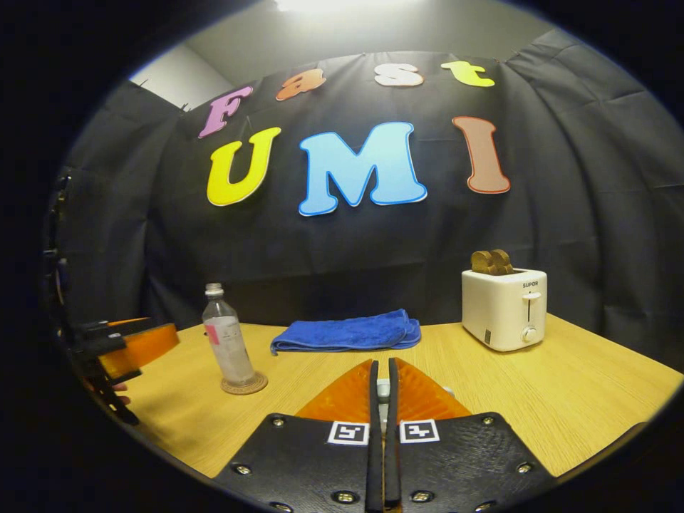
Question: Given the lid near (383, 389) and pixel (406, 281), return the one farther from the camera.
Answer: Pixel (406, 281).

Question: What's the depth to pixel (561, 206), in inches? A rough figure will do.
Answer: 16 in.

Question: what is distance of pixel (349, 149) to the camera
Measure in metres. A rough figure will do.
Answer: 0.61 m.

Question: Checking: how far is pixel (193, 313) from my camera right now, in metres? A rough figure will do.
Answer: 0.71 m.

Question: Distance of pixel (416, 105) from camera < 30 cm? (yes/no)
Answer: No.

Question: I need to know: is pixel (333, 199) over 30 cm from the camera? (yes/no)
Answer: Yes.

